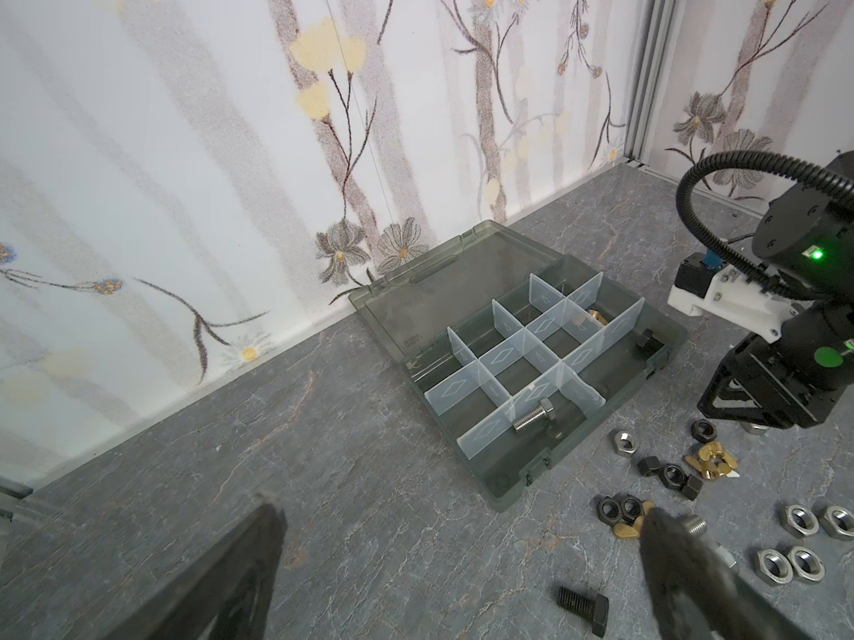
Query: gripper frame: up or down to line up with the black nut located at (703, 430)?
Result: Down
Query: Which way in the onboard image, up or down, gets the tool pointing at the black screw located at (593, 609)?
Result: Down
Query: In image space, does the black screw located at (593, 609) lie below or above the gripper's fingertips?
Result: Below
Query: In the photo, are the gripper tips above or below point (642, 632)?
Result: Above
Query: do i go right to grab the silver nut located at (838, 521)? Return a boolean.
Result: True
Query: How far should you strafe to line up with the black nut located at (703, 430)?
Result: 27.2 cm right
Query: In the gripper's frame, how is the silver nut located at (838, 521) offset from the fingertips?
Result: 35.3 cm right / 22.0 cm down / 15.0 cm forward
